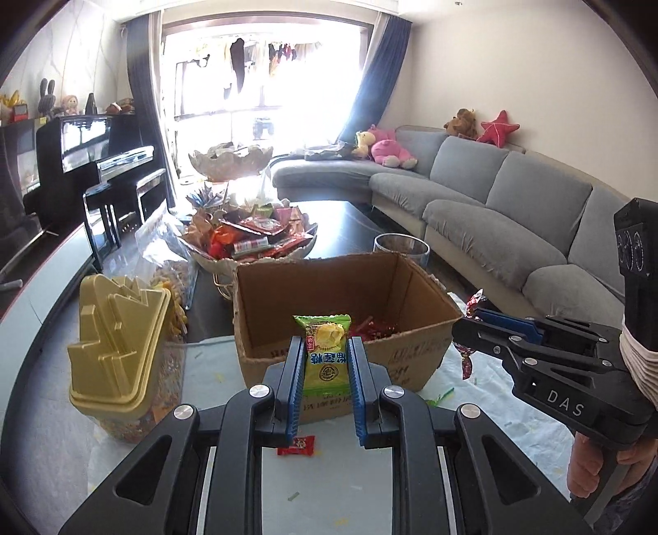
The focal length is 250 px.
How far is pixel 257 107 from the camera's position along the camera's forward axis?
3214 mm

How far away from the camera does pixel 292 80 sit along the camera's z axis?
2.527m

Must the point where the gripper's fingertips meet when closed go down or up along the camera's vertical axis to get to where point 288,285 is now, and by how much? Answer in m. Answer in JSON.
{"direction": "up", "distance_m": 0.028}

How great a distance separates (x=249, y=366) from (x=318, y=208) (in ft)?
2.767

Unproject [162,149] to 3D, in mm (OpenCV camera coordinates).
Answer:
(-1549, -1237, 1787)

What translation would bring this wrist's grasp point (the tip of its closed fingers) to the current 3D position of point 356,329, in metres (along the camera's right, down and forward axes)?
(0.046, 0.041, 0.248)

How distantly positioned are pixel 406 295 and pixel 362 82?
2708 millimetres

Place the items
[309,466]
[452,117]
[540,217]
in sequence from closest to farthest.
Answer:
[309,466], [540,217], [452,117]

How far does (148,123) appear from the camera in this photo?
161.5cm

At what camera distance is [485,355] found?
378 mm

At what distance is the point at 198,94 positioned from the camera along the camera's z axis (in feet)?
8.908

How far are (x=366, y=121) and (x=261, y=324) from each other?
2.733 m

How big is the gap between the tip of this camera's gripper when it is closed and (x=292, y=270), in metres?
0.194

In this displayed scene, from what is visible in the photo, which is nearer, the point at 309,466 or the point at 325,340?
the point at 325,340

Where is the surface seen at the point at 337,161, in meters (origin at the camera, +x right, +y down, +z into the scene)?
(0.087, -0.945, 1.873)

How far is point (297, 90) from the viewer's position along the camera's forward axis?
305.2 cm

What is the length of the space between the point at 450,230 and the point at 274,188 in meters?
1.280

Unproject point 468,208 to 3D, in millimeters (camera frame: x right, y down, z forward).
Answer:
(713, -357, 1092)

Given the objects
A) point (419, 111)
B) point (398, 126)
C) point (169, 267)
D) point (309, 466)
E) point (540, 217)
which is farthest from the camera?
point (398, 126)

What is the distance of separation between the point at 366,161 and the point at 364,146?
26.4 cm

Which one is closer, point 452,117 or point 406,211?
point 406,211

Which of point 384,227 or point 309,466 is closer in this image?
point 309,466

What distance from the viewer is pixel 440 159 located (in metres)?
1.785

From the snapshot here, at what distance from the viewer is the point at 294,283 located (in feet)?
1.068

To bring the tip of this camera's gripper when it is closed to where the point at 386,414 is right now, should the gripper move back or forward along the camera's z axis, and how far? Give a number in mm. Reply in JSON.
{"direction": "back", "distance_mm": 61}

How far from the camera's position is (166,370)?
26.4 cm

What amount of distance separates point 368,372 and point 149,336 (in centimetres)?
27.7
